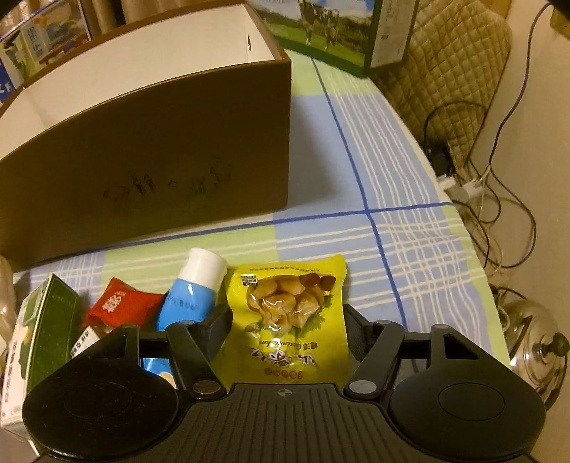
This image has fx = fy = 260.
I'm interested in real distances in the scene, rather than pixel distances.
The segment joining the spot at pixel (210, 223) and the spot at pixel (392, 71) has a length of 48.8 centimetres.
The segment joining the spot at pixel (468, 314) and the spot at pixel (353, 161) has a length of 16.5 centimetres.
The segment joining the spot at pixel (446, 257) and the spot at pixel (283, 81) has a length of 17.3 centimetres.
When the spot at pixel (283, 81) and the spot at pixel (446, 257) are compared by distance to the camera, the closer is the spot at pixel (283, 81).
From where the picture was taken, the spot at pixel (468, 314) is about 16.1 centimetres away.
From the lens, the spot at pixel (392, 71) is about 42.3 centimetres away.
